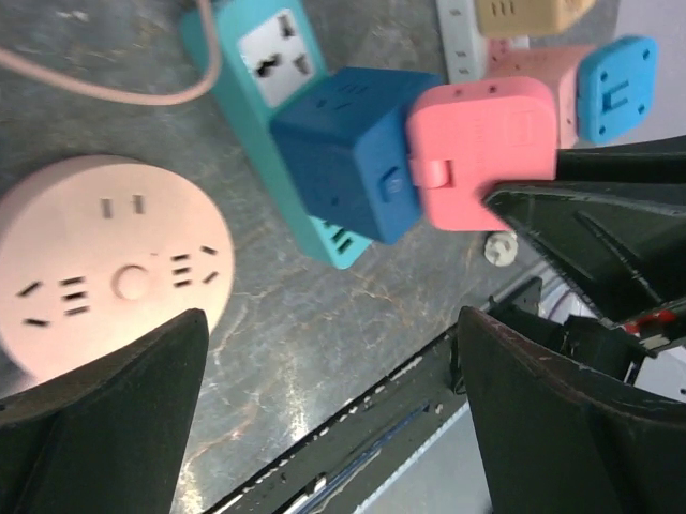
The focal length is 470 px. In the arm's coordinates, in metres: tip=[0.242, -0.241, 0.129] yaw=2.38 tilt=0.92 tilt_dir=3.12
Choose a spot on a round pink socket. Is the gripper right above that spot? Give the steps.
Round pink socket: pixel (105, 268)
Going straight down, the gripper lands at: (190, 255)
Gap right in the image ≈ -0.037 m
Gap up in the image ≈ 0.003 m
Image right, in the arm's axes = (cos(yaw), sin(yaw)) = (cos(2.38), sin(2.38)) = (-0.724, 0.690)
Image up, in the arm's axes = (-sin(yaw), cos(yaw)) = (-0.690, -0.724)
Move = gap right × image right + gap up × image up = -0.037 × (-0.724, 0.690) + 0.003 × (-0.690, -0.724) = (0.025, -0.028) m
Target = tip + move = (0.242, -0.241) + (0.025, -0.028) = (0.267, -0.269) m
Length of the move = √(0.025² + (-0.028)²) = 0.038 m
Lined up (within 0.02 m)? 0.038 ≥ 0.02, so no
